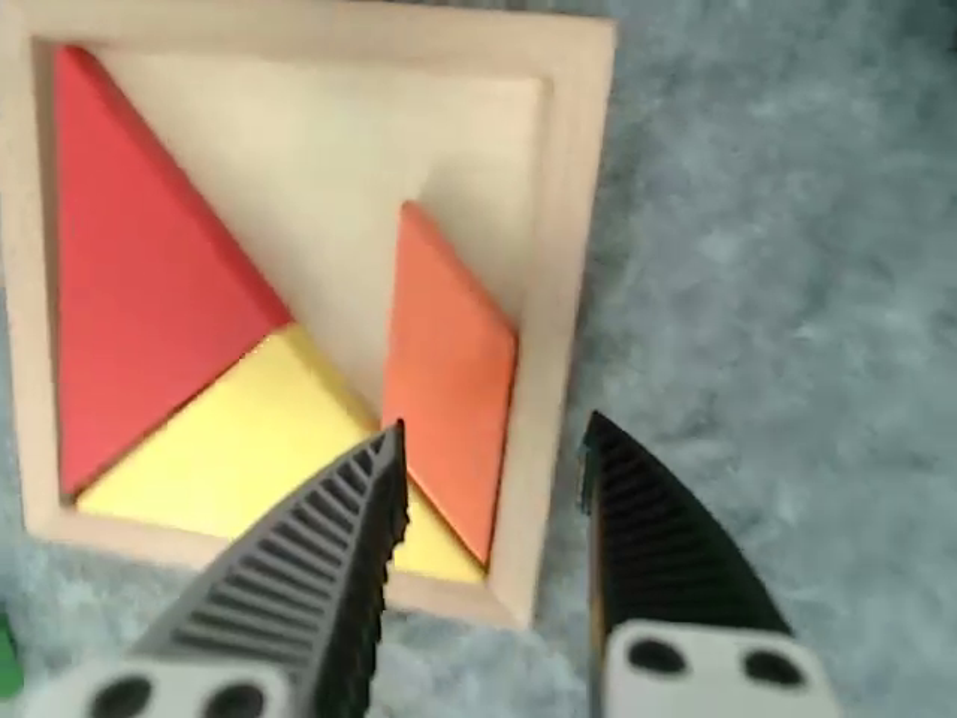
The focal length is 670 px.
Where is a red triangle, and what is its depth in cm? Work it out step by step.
Location: (165, 299)
Opposite edges: (59, 270), (254, 268)
Apparent size = √((254 − 59)² + (270 − 268)²) = 195 px
Real size ≈ 4.2 cm
Depth = focal length × real size / apparent size = 670 × 4.2 / 195 = 14.4 cm
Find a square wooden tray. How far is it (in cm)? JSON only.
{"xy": [524, 78], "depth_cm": 12.4}
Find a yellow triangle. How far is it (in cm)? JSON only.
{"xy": [280, 415], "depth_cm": 14.2}
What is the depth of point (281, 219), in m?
0.14
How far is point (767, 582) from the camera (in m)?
0.14
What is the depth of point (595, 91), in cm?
11.8
